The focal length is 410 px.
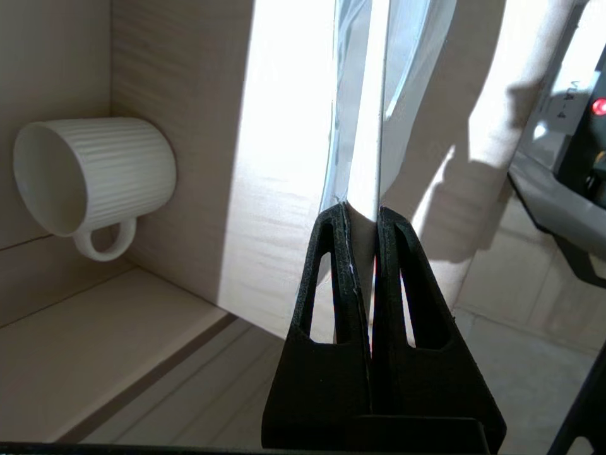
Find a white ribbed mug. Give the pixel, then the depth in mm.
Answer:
[91,177], 310 mm

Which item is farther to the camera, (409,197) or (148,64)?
(148,64)

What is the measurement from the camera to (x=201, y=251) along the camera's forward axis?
0.397 m

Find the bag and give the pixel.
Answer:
(410, 50)

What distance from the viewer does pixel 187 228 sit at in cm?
39.7

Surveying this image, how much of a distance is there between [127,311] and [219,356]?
0.093 metres

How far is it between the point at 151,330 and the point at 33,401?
96 millimetres

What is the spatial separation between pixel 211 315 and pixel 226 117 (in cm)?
17.8

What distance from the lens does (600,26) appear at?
60.4 cm

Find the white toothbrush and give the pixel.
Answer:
(368,126)

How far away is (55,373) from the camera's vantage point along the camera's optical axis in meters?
0.309

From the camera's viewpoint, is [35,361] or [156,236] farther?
[156,236]

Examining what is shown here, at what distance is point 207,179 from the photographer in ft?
1.227

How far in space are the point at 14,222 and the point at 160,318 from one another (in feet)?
0.482

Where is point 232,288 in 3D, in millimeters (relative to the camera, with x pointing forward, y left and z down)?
(390, 66, 58)

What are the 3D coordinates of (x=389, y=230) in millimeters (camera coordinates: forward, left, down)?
(113, -24, 1)

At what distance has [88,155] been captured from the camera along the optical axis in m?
0.312

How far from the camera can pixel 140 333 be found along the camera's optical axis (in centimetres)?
35.4

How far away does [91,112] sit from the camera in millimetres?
393
